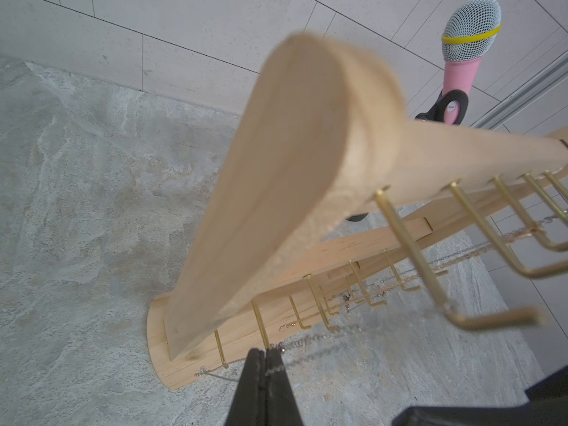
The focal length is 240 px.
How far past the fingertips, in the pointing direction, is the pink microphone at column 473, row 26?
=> around 24.7 cm
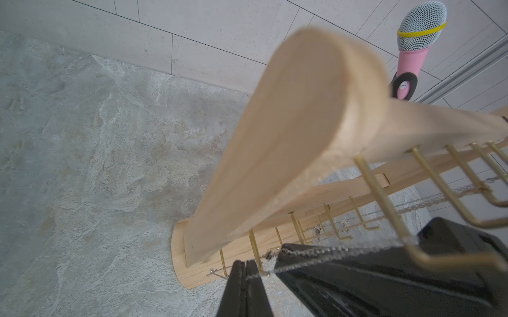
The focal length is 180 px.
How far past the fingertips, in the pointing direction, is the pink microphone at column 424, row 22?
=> around 23.1 cm
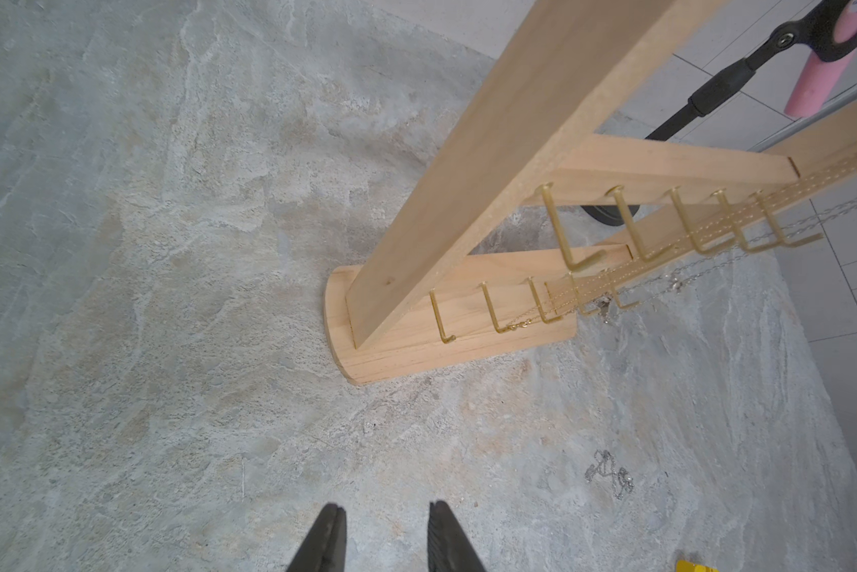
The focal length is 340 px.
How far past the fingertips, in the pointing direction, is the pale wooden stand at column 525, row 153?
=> around 4.3 cm
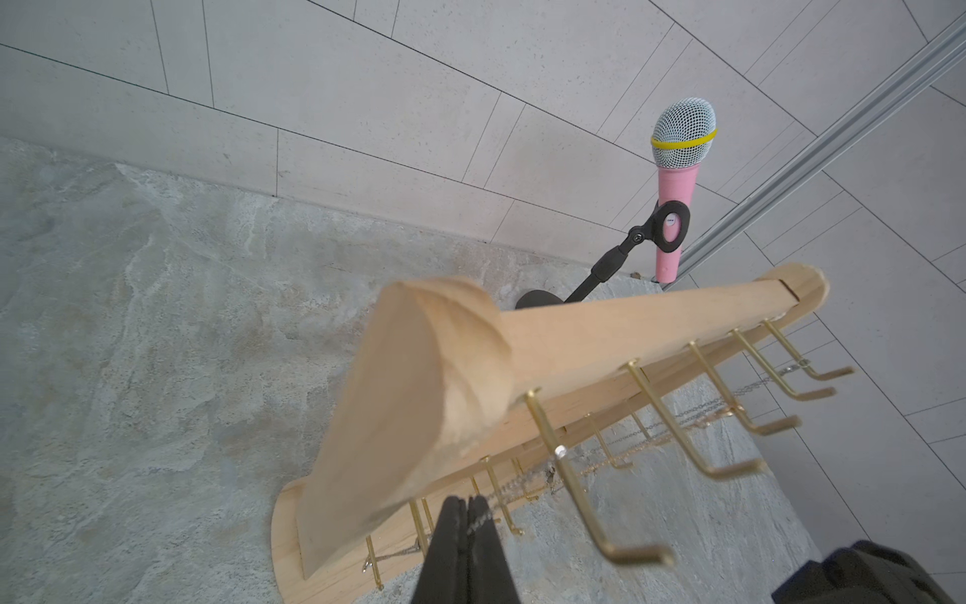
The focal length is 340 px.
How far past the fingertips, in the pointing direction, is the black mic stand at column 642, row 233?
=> around 30.8 cm
